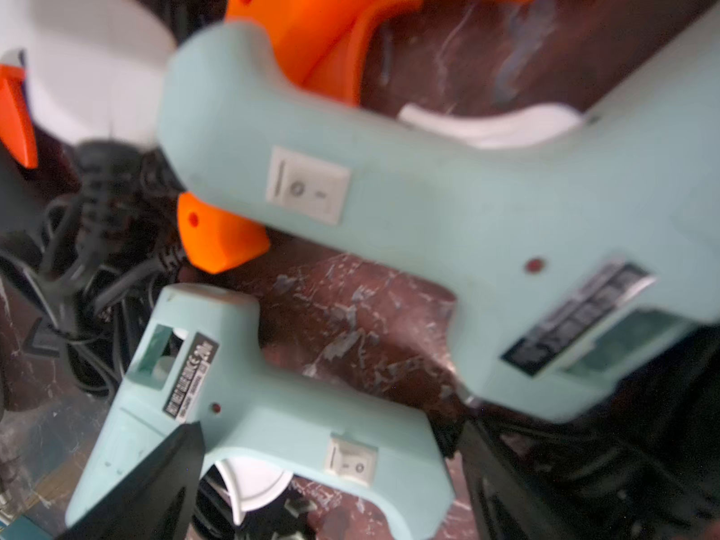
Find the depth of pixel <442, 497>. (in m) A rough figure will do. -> 0.09
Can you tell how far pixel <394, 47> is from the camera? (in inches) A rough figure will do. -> 3
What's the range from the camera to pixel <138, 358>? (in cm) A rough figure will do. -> 10
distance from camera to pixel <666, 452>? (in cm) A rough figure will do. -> 9
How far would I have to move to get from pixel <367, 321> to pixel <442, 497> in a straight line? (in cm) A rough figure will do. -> 5
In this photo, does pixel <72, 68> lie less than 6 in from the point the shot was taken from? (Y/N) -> Y
